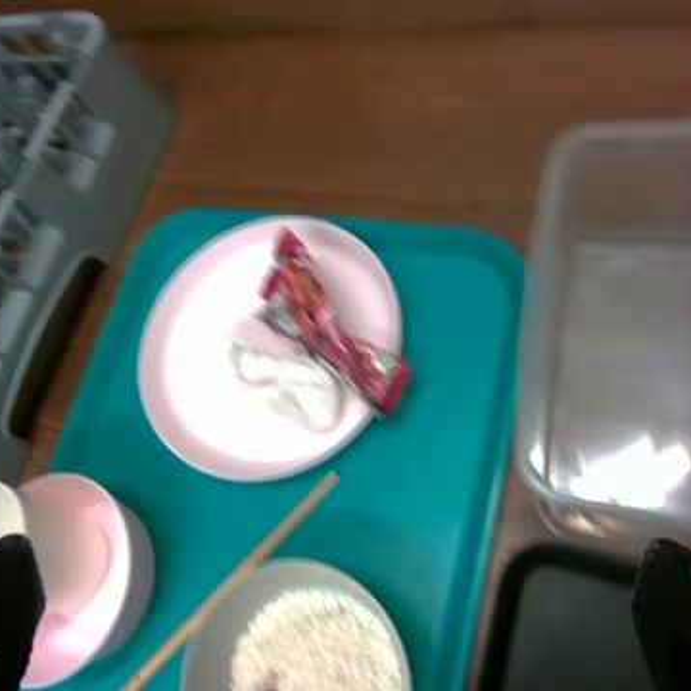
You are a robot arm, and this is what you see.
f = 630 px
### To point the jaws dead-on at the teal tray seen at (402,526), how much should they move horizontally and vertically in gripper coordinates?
3.8 centimeters right; 17.6 centimeters down

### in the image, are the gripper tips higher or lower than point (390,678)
higher

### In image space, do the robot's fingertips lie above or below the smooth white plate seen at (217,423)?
below

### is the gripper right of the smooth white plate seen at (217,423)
yes

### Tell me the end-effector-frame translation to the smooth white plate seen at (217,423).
8.0 centimeters left; 15.1 centimeters down; 28.4 centimeters forward

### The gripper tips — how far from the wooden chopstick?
29.1 centimeters

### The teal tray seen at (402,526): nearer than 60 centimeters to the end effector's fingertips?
yes

